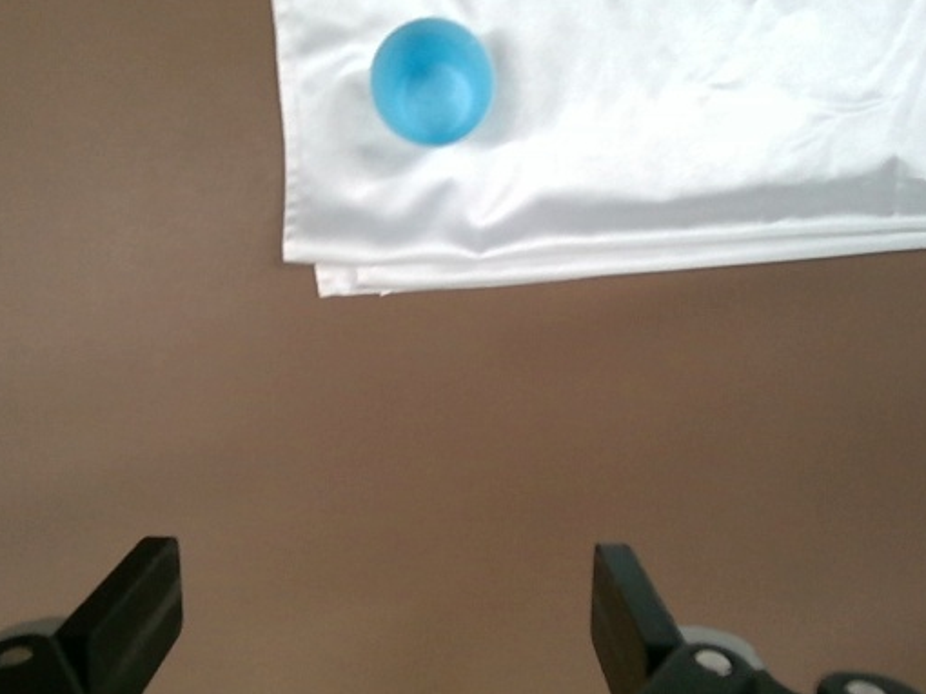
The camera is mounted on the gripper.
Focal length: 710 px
Please check if the blue cup @ 433,79's width goes beyond 120 millimeters. True or false?
=> False.
